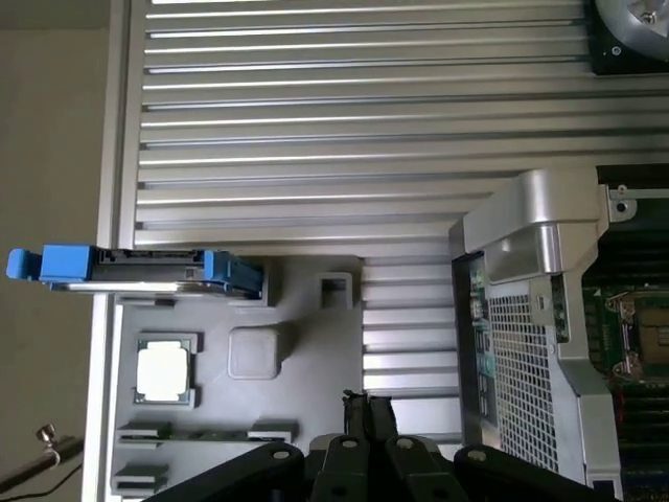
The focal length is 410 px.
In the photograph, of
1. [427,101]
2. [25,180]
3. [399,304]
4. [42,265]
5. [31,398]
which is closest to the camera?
[42,265]

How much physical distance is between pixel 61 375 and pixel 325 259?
1.21 metres

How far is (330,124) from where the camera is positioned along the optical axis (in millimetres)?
403

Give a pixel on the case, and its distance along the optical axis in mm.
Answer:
(522,344), 259 mm

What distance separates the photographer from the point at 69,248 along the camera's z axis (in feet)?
0.74

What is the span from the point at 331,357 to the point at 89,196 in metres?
1.23

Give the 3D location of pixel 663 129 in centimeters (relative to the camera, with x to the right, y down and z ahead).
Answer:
(32.4, -12.4, 40.0)

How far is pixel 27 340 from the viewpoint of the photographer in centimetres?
122.7

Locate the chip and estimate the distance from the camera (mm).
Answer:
(165, 371), 349 mm

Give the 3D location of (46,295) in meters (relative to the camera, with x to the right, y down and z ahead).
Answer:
(-0.878, 0.121, 1.244)

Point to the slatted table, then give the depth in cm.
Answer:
(345, 104), 40.6 cm

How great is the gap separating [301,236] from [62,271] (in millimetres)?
204

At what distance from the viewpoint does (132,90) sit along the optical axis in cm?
41.1

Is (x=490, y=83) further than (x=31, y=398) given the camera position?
No

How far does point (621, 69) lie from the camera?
402 mm

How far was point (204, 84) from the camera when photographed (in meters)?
0.41

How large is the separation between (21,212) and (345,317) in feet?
4.48

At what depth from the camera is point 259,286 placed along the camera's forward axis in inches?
13.08

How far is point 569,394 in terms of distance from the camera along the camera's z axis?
0.21m

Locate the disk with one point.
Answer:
[136, 271]

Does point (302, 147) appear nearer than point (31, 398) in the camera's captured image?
Yes
